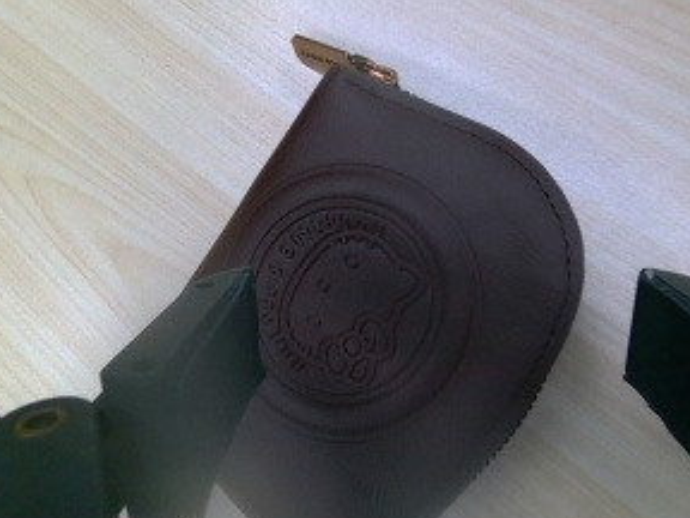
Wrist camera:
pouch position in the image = [394, 303]
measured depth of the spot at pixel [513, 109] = 139 mm
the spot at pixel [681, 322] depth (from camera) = 74 mm
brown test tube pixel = not in frame
